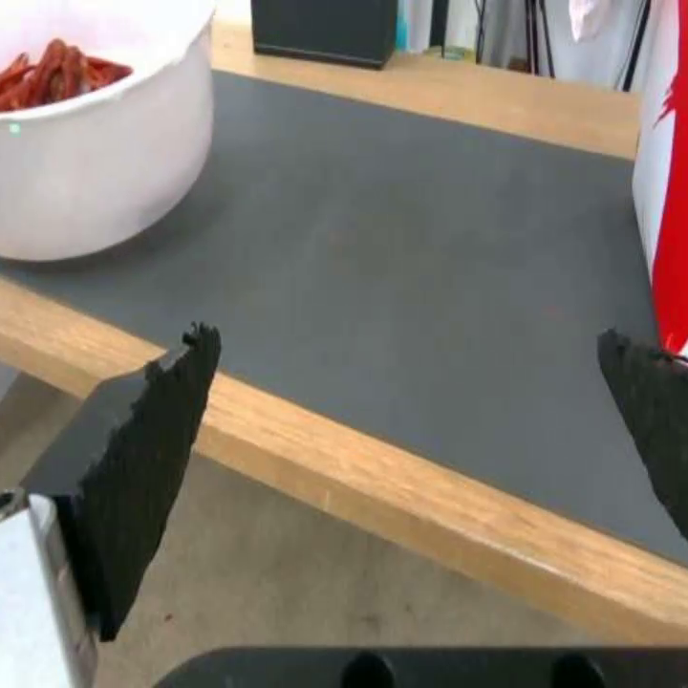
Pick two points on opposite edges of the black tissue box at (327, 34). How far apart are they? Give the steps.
Actual size ≈ 21.3 cm
Edge pixels: (253, 34), (395, 34)
Size in the image = 395 - 253 = 142 px
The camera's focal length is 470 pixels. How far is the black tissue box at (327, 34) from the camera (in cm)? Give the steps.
Depth = focal length · actual size / size in the image = 470 · 21.3 / 142 = 70.5 cm
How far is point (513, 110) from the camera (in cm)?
60.0
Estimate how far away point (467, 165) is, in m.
0.47
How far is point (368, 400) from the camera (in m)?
0.25
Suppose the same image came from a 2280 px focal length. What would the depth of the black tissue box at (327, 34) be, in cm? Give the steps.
Depth = focal length · actual size / size in the image = 2280 · 21.3 / 142 = 342.0 cm
